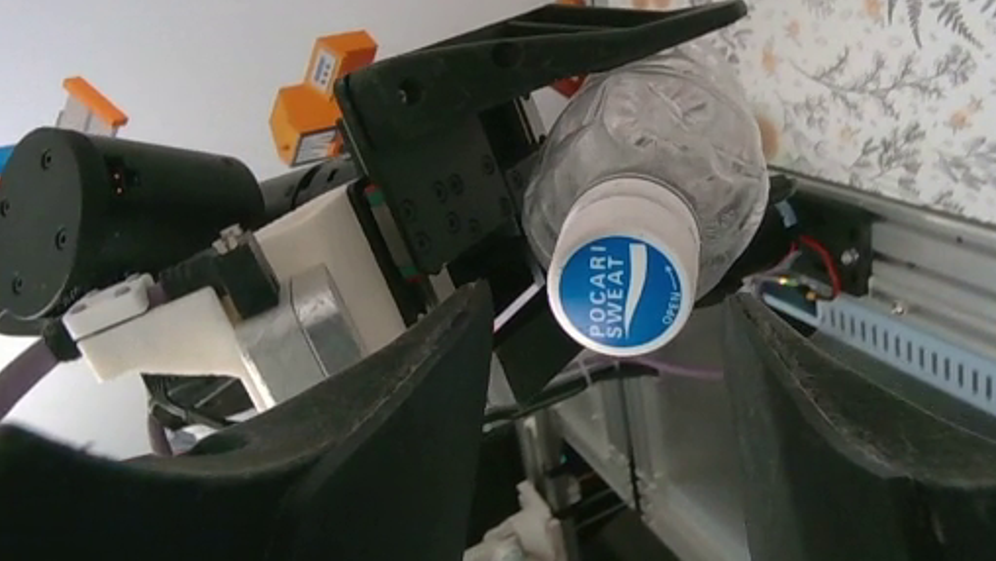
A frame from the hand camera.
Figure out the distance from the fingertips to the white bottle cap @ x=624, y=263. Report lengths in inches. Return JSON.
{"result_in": 0.3}
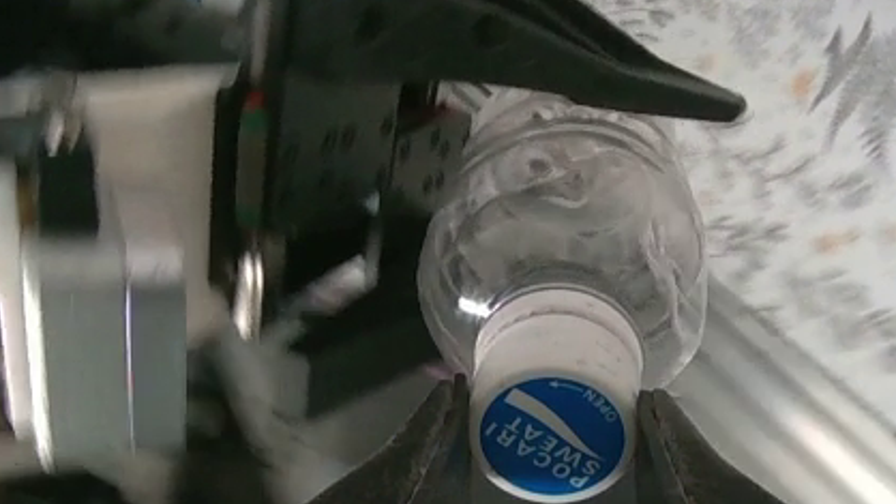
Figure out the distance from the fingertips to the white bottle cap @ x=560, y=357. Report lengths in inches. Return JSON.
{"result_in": 0.8}
